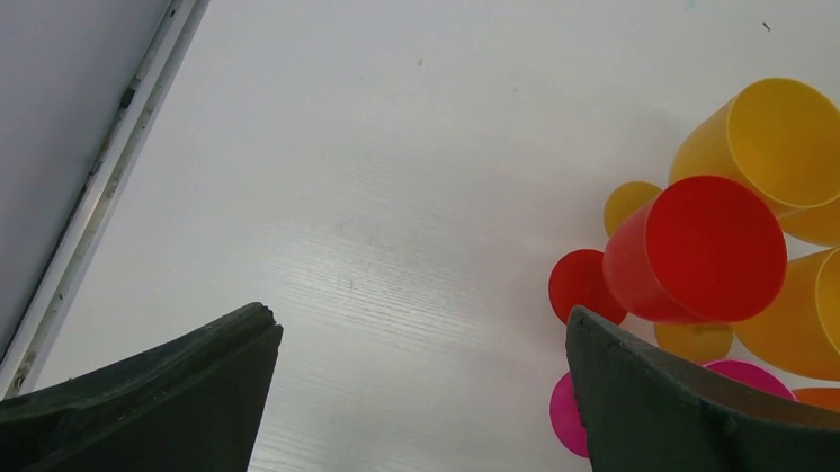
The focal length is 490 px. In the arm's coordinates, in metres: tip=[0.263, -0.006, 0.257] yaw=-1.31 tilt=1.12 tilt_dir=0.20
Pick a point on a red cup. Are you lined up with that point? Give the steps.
Red cup: pixel (695, 255)
Spot straight below the gripper: (389, 347)
Offset right in the picture ~ 0.181 m
Offset up in the picture ~ 0.052 m
Picture right, in the arm's axes = (cos(yaw), sin(yaw)) = (cos(-1.31), sin(-1.31)) = (0.258, -0.966)
Picture up, in the arm's axes = (-sin(yaw), cos(yaw)) = (0.966, 0.258)
Move = offset right * picture right + offset up * picture up = 0.181 * (0.258, -0.966) + 0.052 * (0.966, 0.258) = (0.097, -0.161) m
Goal = tip + move = (0.263, -0.006) + (0.097, -0.161) = (0.360, -0.167) m
Distance to move = sqrt(0.097**2 + (-0.161)**2) = 0.188 m
Lined up (within 0.02 m)? 0.188 >= 0.02, so no
